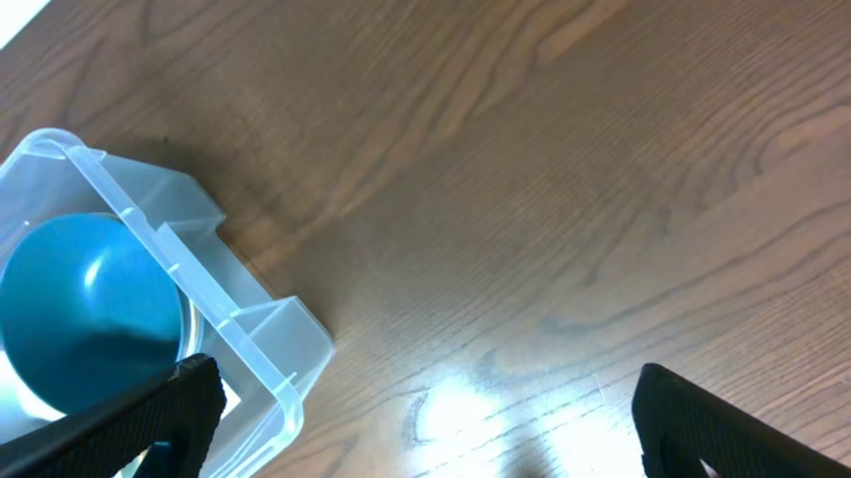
how far ahead of the gripper tips is the blue bowl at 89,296 along its axis

Approximately 271 mm

How far left or right of the fingertips is the container at 63,178?

276 mm left

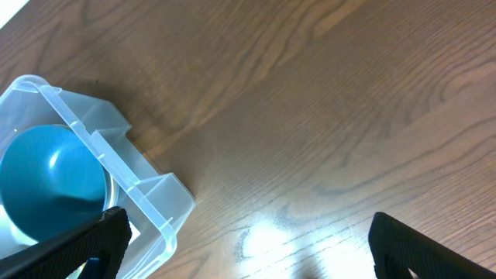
how far ahead of the gripper tips is the container at 36,104 along its axis

Approximately 241 mm

How far left or right of the fingertips is the blue bowl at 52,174?

317 mm left

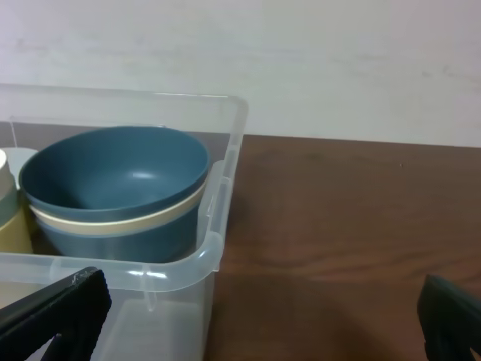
how far ahead of the gripper tips is the blue bowl at 115,173 along its axis

Approximately 274 mm

How far left or right of the fingertips is the container at 157,321?

58 mm left

